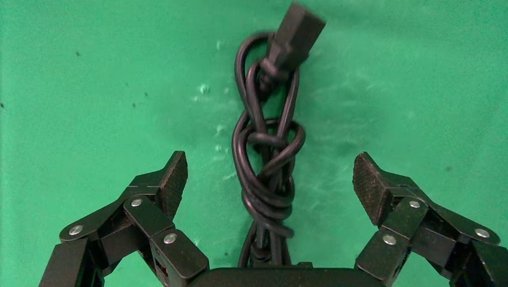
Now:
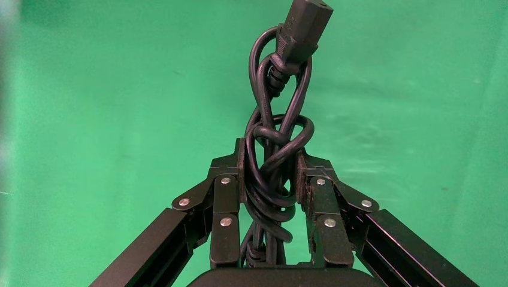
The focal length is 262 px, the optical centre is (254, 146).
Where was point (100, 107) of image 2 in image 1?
out of view
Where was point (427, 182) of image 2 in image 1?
[426, 158]
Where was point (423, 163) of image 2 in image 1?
[425, 132]
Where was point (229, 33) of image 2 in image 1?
out of view
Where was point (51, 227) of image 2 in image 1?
out of view
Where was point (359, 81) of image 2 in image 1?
[347, 0]
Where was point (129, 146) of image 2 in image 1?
out of view
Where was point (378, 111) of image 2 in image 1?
[370, 52]
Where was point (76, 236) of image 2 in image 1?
out of view
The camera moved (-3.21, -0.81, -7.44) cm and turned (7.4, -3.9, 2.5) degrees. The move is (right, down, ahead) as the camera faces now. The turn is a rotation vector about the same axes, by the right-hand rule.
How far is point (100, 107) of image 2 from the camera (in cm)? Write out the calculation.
Match in image 1: out of view, so can't triangulate
Depth by eye ~ 25.7 cm
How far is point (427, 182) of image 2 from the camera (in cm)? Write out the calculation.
Match in image 1: (426, 158)
Lens distortion: small
Corrected for the turn = (426, 158) rotated by (-7.4, 3.9, -2.5) degrees = (456, 185)
Shift in x = 456 - 427 = 29 px
Pixels from centre = 456 - 254 = 202 px
Depth = (focal length * move right - pixels from centre * move ahead) / shift = (262 * (-3.21) - 202 * (-7.44)) / 29 = (-841.02 - (-1502.88)) / 29 = 661.86 / 29 = 22.8 cm
